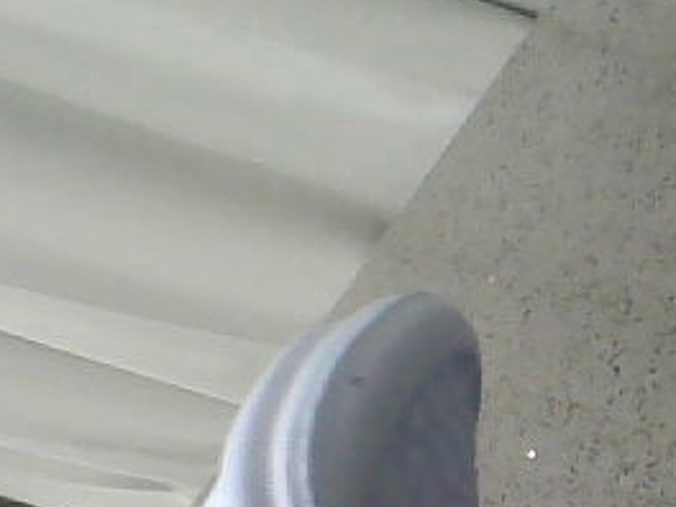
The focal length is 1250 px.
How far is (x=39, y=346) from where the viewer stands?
0.858 meters

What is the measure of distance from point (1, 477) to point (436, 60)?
0.567 metres

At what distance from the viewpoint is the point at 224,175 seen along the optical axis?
734mm

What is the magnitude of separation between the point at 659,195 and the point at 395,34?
214 millimetres

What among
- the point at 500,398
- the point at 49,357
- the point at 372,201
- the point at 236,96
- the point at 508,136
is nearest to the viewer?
the point at 500,398

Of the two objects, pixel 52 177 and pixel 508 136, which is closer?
pixel 508 136

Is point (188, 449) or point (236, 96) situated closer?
point (236, 96)

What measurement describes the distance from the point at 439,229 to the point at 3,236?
261mm

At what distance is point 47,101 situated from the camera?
70.7 centimetres

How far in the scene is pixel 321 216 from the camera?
2.462ft

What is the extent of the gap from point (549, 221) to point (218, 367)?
35.2 centimetres

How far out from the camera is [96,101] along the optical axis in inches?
27.90

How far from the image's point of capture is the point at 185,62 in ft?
2.188

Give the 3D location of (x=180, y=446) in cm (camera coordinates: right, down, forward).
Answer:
(-11.6, 14.2, 91.2)

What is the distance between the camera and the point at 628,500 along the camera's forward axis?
42.2cm

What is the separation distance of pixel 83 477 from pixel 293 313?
1.013 feet

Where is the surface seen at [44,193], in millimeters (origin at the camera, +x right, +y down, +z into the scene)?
(-170, -35, 727)

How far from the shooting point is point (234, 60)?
65.9 cm

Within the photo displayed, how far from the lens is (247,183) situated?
737 millimetres

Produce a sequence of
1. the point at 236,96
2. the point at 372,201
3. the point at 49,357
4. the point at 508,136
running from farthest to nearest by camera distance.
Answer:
the point at 49,357, the point at 372,201, the point at 236,96, the point at 508,136

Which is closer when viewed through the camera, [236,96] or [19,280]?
[236,96]

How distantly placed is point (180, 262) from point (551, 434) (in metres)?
0.337

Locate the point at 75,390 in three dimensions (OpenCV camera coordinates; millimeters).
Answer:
(-186, 97, 878)
